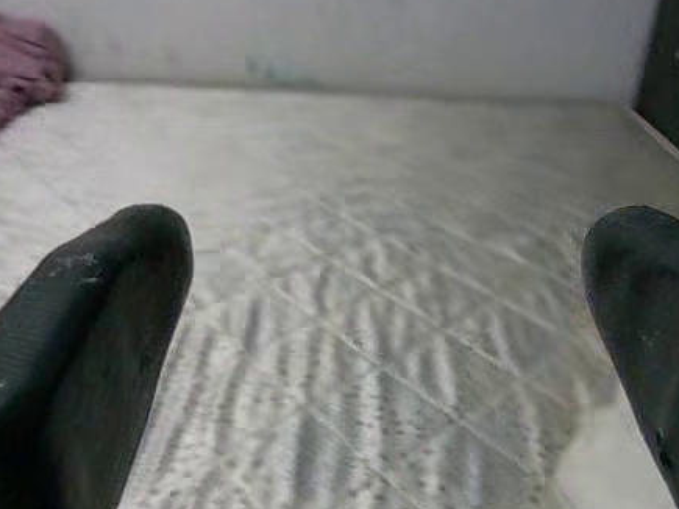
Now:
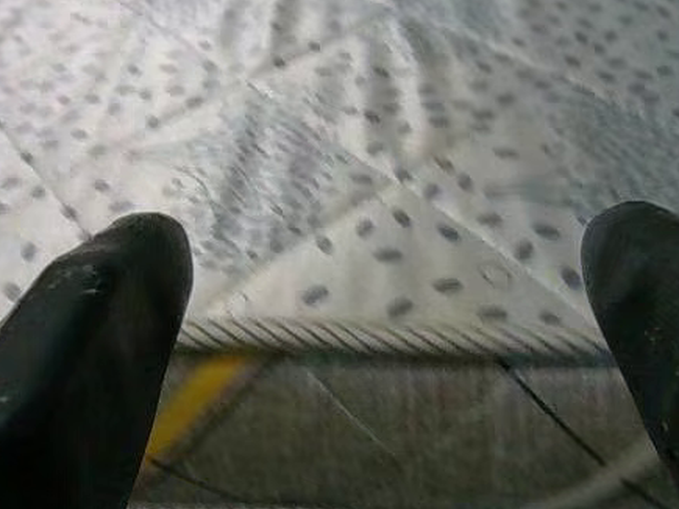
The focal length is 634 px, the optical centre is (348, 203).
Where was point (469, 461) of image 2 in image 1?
out of view
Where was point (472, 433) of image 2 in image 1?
out of view
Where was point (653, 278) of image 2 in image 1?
on the gripper
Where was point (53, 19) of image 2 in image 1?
out of view
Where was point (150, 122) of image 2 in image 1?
out of view
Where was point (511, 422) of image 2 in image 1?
out of view
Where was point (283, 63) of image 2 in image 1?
out of view
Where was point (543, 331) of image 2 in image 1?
out of view
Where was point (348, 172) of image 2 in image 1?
out of view
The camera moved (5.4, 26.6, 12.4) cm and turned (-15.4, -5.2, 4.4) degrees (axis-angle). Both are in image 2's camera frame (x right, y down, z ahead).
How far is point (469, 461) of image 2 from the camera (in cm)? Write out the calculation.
Match in image 1: out of view, so can't triangulate
Depth by eye ≈ 19.1 cm
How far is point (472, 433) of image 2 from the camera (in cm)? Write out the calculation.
Match in image 1: out of view, so can't triangulate
Depth by eye ≈ 18.7 cm
